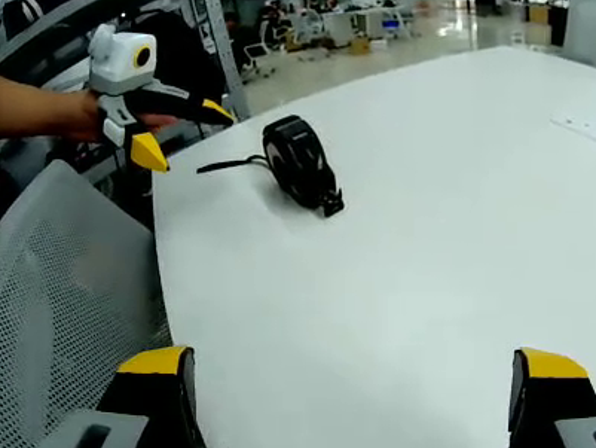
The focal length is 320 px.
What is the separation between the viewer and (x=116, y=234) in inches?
13.45

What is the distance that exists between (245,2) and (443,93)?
5.658 metres

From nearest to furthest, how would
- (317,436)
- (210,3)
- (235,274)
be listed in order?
(317,436), (235,274), (210,3)

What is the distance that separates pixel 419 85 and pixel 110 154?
109.4 centimetres

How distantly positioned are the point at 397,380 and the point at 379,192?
20.3 centimetres

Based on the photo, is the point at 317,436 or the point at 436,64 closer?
the point at 317,436

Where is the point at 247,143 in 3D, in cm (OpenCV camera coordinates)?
(-9.2, -13.8, 53.7)

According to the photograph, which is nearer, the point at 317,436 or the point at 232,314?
the point at 317,436

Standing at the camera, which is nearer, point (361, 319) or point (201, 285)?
point (361, 319)

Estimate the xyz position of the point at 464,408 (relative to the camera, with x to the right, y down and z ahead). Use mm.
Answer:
(89, 110, 141)

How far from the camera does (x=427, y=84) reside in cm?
54.2

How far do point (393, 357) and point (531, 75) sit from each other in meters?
0.629

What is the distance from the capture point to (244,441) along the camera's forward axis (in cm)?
16.3

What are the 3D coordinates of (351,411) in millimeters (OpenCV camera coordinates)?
(26, 113, 163)

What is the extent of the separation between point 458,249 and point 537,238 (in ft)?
0.234

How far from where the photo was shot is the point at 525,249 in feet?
0.661

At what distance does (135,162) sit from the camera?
336 mm

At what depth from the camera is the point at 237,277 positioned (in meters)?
0.283

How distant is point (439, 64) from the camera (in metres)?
0.620

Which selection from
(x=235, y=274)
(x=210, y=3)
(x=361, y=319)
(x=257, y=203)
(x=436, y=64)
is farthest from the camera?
(x=210, y=3)

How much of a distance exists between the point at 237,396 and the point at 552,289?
0.233 metres

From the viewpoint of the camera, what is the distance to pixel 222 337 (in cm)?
22.8

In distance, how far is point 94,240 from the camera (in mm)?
298
